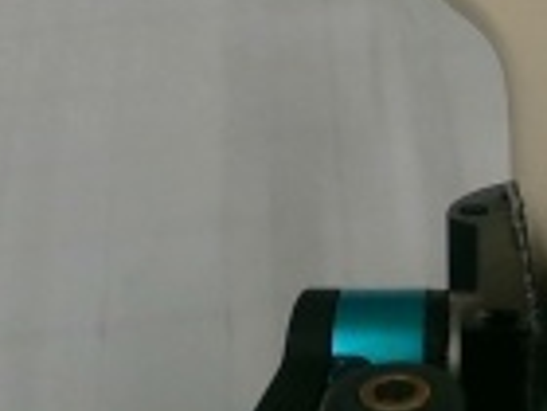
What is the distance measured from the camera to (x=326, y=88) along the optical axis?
0.192 metres

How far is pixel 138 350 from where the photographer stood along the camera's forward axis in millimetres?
167

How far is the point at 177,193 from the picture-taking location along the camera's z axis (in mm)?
185

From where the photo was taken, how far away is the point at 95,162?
0.635ft

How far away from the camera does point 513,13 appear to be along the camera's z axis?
0.133 meters

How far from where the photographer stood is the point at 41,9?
222mm

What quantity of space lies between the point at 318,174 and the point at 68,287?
5.4 centimetres

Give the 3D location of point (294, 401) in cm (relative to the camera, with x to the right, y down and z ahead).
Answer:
(0.2, 1.8, 8.0)

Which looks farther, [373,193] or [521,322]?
[373,193]

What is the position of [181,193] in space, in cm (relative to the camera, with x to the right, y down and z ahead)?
(-1.8, -0.2, 18.4)

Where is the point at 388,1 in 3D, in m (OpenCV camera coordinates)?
(0.028, -0.048, 0.202)

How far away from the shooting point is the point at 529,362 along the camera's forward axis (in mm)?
73

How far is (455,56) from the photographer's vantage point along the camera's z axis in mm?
189

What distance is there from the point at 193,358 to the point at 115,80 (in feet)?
0.240

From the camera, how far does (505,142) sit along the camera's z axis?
0.174 m

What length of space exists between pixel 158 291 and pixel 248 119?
43 mm

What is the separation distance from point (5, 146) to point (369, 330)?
13.7 cm

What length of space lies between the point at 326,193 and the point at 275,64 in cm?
3.8
